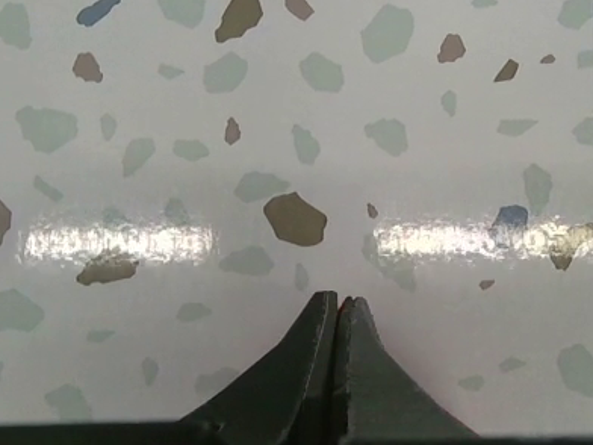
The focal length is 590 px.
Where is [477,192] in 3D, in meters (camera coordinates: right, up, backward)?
(0.060, 0.010, -0.191)

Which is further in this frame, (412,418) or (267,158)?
(267,158)

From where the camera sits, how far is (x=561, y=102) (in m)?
0.190

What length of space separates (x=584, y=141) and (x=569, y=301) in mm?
55

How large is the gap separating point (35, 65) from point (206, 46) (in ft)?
0.182

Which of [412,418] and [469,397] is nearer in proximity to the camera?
[412,418]

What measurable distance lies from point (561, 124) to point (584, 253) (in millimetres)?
44

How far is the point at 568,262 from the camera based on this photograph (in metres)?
0.188

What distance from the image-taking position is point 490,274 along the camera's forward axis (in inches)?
7.48

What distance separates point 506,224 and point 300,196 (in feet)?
0.227

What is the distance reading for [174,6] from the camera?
20.0 centimetres

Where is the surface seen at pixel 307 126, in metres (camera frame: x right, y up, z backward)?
(0.004, 0.032, -0.195)

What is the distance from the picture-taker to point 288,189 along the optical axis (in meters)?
0.195

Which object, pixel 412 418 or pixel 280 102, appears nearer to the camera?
pixel 412 418

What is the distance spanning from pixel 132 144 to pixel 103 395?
81 millimetres

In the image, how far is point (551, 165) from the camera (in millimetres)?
190

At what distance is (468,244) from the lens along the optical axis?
0.191m

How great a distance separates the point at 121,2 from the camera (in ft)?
0.659

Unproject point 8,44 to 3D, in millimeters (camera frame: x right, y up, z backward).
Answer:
(-93, 58, -203)

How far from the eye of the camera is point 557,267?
0.619ft

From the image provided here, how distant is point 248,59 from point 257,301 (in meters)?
0.080
